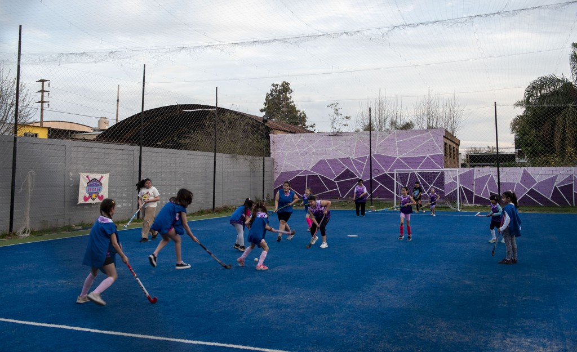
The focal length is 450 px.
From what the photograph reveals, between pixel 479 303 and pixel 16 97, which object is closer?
pixel 479 303

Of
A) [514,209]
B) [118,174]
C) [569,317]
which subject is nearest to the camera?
[569,317]

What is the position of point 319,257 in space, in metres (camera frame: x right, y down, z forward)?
(0.69, 1.79, 9.92)

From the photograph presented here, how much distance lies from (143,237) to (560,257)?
1008 centimetres

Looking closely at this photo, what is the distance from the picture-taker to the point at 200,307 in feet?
19.7

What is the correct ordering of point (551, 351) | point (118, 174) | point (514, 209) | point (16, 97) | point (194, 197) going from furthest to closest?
point (194, 197)
point (118, 174)
point (16, 97)
point (514, 209)
point (551, 351)

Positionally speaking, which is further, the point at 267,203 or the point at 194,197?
the point at 267,203

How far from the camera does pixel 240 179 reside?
26109 mm

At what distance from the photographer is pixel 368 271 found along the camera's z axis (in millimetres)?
8336

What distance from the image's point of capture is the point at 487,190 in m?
25.8

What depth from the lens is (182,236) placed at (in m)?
13.9

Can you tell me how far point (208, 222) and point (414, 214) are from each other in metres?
9.79

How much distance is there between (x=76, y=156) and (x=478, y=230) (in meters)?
13.8

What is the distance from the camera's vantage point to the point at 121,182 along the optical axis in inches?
685

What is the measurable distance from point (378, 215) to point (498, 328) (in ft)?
50.4

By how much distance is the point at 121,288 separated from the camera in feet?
23.5

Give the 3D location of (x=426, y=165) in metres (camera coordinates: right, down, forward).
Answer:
(8.40, -0.65, 27.38)

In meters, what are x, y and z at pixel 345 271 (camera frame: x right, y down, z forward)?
(1.06, 1.78, 8.41)

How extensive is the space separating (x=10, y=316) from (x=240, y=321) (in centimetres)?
291

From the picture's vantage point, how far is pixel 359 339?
4836 millimetres

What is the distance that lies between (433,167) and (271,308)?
23162 millimetres

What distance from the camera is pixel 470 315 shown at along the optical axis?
5.67 m

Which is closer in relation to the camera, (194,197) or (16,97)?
(16,97)
